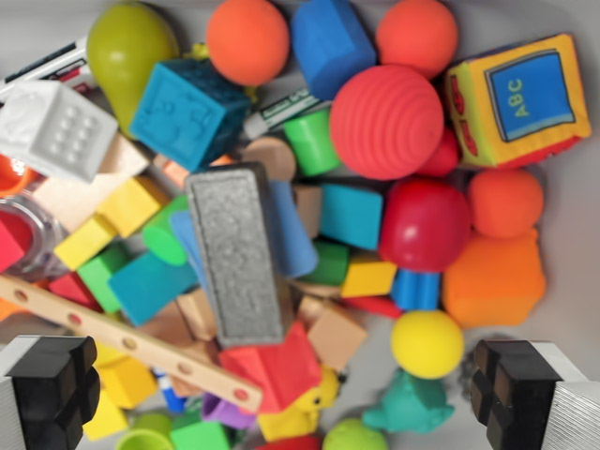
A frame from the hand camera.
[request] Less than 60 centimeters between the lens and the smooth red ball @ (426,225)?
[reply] Yes.
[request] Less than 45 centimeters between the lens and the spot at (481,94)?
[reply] Yes.
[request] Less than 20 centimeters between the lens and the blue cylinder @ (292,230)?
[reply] No.
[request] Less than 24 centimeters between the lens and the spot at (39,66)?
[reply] No.
